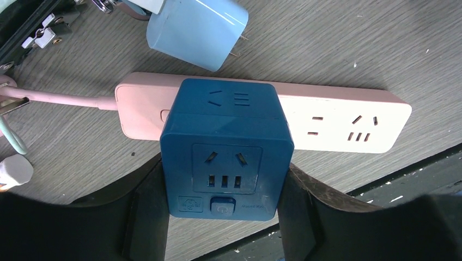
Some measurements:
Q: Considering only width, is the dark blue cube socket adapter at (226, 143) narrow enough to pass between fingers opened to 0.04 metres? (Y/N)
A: N
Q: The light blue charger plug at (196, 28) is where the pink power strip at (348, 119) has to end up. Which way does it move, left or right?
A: left
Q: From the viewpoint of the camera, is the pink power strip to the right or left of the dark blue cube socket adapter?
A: right
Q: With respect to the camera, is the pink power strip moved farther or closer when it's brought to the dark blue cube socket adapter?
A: closer
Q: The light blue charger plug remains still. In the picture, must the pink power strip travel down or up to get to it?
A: up
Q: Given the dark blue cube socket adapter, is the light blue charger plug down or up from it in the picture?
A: up
